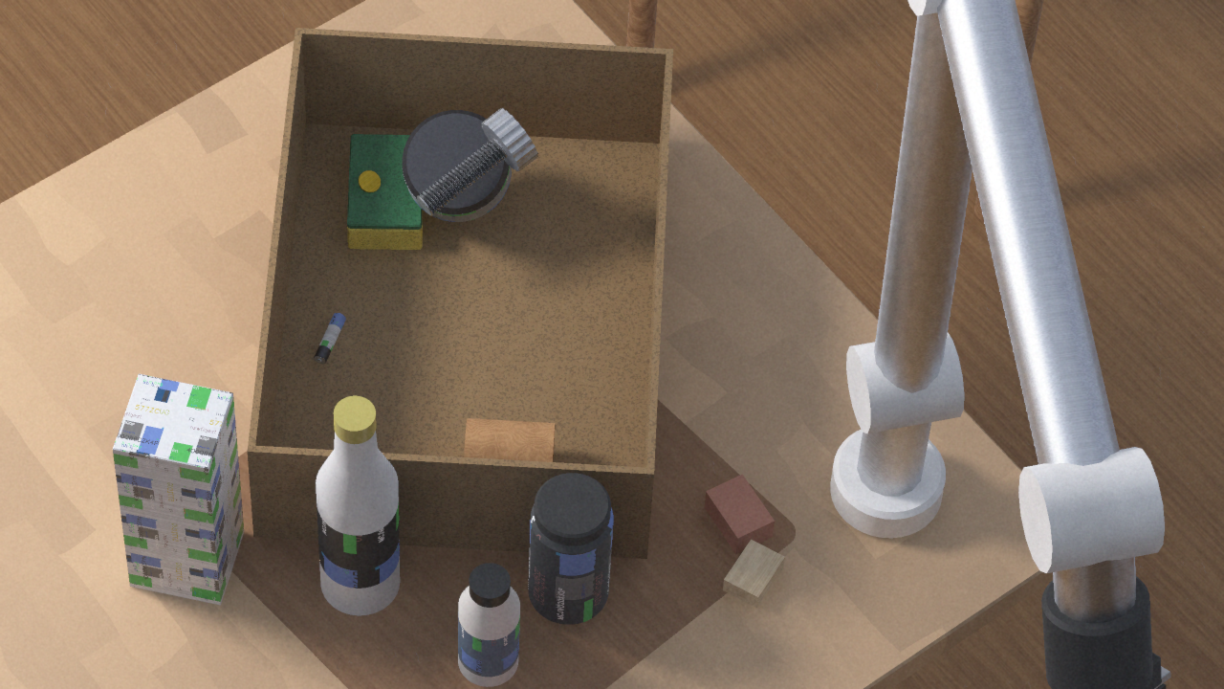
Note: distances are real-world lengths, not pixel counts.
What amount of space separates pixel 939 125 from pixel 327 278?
0.67 meters

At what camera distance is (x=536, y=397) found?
3106 millimetres

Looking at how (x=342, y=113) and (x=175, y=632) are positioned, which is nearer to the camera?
(x=175, y=632)

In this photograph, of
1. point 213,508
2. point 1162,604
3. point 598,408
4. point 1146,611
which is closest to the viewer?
point 1146,611

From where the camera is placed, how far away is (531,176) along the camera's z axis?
3.23m

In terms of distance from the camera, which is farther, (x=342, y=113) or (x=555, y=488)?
(x=342, y=113)

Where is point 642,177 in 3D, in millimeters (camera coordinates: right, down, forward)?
(24, -135, 3231)

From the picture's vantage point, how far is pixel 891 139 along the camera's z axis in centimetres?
406.2

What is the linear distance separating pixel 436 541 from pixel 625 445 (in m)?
0.17

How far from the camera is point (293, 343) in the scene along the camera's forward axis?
312.7cm

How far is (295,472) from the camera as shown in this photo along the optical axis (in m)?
2.95

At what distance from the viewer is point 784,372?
313.2cm

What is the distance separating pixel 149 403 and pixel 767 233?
1.924 ft

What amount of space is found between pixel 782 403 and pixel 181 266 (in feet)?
1.61

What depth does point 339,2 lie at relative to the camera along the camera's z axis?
13.576 feet

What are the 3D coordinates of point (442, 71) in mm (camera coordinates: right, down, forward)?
(-136, -218, 3185)

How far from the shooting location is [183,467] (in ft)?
9.32

